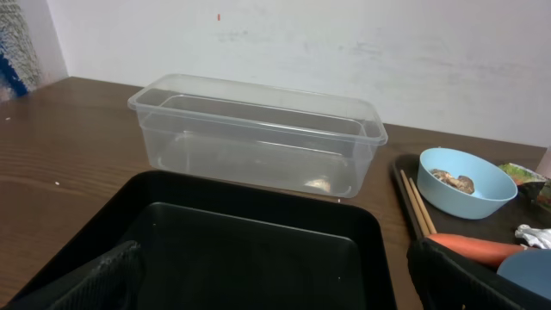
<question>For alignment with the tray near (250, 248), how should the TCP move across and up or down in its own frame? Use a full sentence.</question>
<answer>In the gripper's frame, pointing the fingers straight at the tray near (250, 248) calls for a shift of 2.8 cm left and 14.2 cm down.</answer>
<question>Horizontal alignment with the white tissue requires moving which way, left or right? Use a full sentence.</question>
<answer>The lateral correction needed for the white tissue is to the right.</answer>
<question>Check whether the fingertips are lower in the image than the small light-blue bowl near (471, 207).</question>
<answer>Yes.</answer>
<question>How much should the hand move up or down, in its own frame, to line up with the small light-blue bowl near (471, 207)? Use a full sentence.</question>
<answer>The TCP, moving up or down in the gripper frame to center on the small light-blue bowl near (471, 207), needs to go 13.6 cm down.</answer>
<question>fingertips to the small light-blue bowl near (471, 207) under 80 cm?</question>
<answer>Yes</answer>
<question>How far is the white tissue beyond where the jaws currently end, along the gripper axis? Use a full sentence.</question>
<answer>Along the gripper's pointing direction, the white tissue lies ahead of the fingertips by 17.8 cm.</answer>
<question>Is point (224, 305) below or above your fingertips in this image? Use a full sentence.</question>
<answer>Point (224, 305) appears below the fingertips in the image.</answer>
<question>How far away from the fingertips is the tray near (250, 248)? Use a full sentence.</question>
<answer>Measured at the fingertips, my distance to the tray near (250, 248) is 20.6 cm.</answer>
